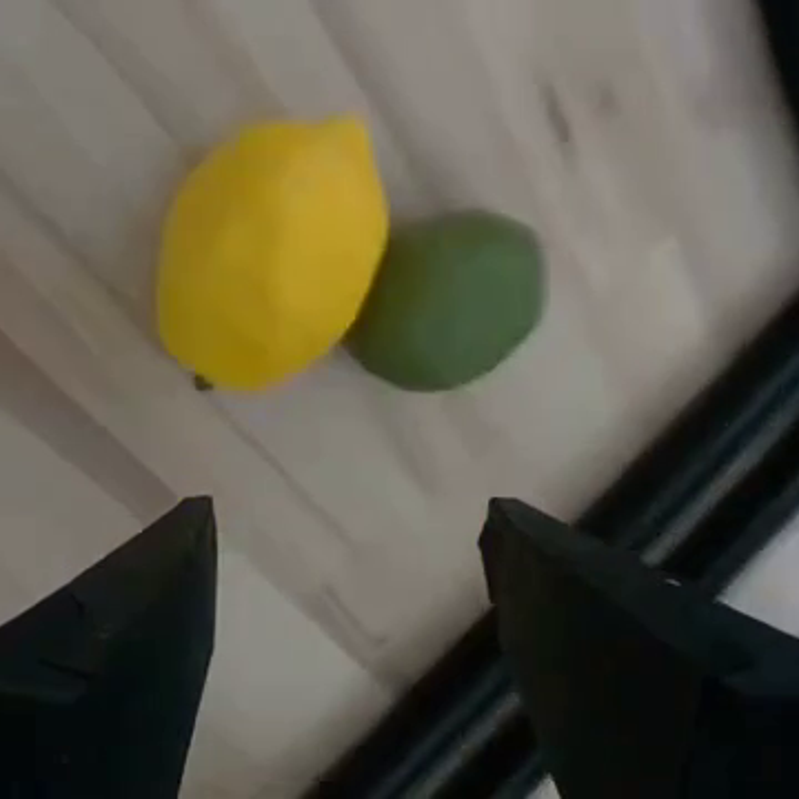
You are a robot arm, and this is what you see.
Gripper fingertips to the green fruit at [447, 300], straight line: at most 10 centimetres?
(A) No
(B) Yes
B
quick one: does the green fruit at [447, 300] move right or left to get to the lemon at [269, 249]?
(A) left
(B) right
A
